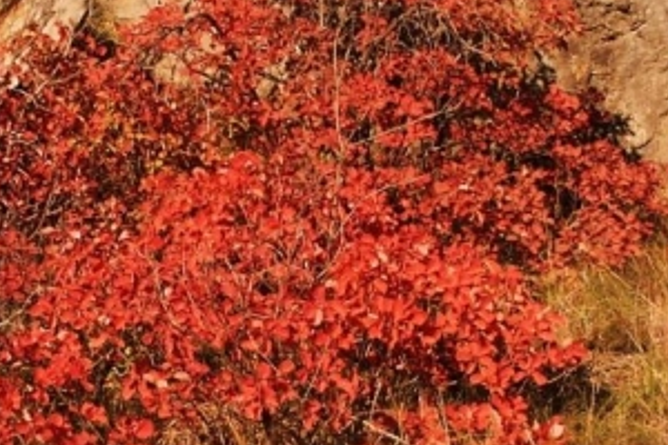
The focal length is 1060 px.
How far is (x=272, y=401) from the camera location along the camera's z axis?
4.01m

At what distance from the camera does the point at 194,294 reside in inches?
170

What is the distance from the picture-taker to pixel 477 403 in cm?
474

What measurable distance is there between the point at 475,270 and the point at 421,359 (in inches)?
17.6

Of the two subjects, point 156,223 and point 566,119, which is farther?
point 566,119

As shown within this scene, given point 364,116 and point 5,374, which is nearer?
point 5,374

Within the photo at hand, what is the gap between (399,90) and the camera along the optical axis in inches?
255

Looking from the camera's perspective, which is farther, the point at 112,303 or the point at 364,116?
the point at 364,116

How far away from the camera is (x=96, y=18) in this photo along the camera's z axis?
7.81 meters

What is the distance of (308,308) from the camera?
163 inches

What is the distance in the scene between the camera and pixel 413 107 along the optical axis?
6111 mm

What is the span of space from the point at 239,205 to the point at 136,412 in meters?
1.10

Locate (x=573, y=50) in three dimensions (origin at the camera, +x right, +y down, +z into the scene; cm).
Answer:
(182, -132, 815)

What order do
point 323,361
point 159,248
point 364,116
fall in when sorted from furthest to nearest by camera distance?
point 364,116 → point 159,248 → point 323,361

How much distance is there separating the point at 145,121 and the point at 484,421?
3.05m

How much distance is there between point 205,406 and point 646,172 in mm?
3932

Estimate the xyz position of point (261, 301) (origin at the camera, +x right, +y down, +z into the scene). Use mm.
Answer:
(-292, 315, 4240)

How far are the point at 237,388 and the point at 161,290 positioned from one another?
511 mm

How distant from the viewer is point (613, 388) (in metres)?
5.11

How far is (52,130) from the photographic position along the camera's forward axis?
6111 millimetres

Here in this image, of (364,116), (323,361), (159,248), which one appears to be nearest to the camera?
(323,361)

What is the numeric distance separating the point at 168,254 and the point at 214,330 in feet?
1.90

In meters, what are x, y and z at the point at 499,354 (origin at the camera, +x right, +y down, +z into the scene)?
(0.70, 0.56, 4.61)
